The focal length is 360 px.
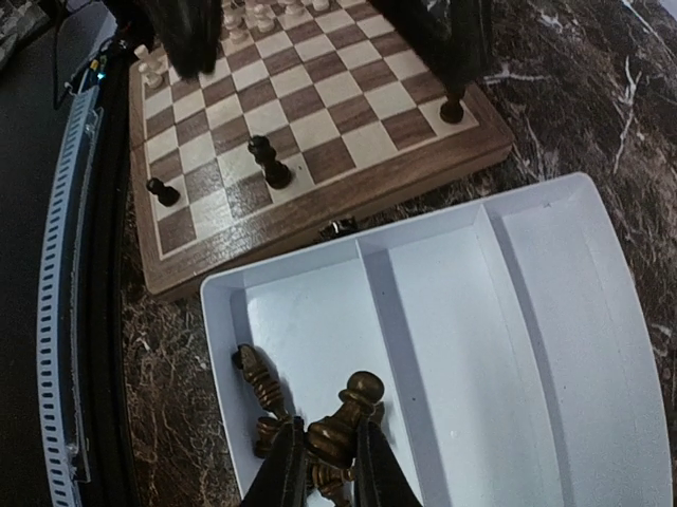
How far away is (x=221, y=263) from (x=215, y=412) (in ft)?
0.348

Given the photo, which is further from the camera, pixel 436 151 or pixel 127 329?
pixel 127 329

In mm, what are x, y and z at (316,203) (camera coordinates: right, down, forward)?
(-8, -34, 236)

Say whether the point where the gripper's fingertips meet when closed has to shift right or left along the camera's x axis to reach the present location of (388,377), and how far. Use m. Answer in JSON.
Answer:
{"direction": "right", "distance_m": 0.037}

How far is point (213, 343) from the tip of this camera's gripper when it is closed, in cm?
13.7

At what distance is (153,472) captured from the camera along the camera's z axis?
0.224 meters

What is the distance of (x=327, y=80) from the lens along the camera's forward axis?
0.266 m

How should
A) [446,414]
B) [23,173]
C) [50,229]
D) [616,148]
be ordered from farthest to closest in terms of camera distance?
[23,173] > [50,229] > [616,148] > [446,414]

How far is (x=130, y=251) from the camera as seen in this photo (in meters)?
0.284

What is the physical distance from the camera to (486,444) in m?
0.191

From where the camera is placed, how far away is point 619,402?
17.7 centimetres

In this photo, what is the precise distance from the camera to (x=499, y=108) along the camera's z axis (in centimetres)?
26.1

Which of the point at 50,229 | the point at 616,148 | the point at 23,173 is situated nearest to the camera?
the point at 616,148

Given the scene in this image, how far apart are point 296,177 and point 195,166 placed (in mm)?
87

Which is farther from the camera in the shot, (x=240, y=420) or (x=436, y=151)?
(x=436, y=151)

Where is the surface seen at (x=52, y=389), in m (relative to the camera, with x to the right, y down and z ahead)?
(-0.262, 0.128, 0.258)

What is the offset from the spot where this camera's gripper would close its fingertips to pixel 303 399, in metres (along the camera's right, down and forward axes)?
(-0.017, 0.042, 0.128)

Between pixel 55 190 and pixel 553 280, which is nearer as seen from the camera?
pixel 553 280

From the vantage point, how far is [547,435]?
16.9 cm

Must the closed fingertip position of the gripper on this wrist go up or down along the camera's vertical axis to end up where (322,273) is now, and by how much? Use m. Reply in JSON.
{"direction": "up", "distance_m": 0.039}

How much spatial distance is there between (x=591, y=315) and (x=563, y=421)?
0.074m

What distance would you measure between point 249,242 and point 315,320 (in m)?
0.068

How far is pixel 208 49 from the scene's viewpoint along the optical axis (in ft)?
0.171

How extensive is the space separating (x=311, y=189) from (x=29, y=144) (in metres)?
0.454

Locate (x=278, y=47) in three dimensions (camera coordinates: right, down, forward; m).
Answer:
(-0.046, -0.188, 0.290)

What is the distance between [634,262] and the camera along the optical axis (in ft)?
0.669

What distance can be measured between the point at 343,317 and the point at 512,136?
0.173 m
